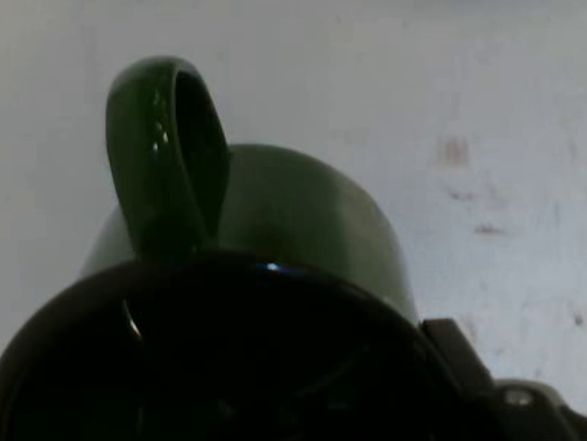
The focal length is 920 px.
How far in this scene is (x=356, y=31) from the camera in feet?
0.95

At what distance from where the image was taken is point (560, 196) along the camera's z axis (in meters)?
0.28

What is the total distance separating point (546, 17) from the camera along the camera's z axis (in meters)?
0.29

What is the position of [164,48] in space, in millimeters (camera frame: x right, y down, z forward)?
(-41, -55, 292)

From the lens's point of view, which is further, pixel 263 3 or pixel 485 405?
pixel 263 3

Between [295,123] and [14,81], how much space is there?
9.1cm

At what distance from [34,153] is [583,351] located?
0.17 meters

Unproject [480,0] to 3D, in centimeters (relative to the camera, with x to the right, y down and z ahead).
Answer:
(5.8, -6.8, 28.9)

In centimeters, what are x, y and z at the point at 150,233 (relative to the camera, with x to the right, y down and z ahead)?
(-2.1, 0.2, 13.8)

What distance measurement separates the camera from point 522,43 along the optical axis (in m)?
0.29

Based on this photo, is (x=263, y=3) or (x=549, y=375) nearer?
(x=549, y=375)

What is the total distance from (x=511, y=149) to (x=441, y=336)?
12.3 cm

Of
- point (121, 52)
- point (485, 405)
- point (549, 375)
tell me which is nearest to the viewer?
point (485, 405)

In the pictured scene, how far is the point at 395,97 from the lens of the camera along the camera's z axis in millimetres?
285

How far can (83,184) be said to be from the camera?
284 millimetres

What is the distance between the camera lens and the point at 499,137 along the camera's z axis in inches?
11.04

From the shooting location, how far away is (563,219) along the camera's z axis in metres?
0.28

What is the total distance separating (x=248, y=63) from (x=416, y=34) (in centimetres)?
5.3

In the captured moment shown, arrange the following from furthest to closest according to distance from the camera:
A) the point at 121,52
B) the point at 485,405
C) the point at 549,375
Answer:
the point at 121,52 > the point at 549,375 > the point at 485,405

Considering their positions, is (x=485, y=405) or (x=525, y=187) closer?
(x=485, y=405)

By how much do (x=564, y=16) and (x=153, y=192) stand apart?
0.19 m

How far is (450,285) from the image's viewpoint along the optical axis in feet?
0.89
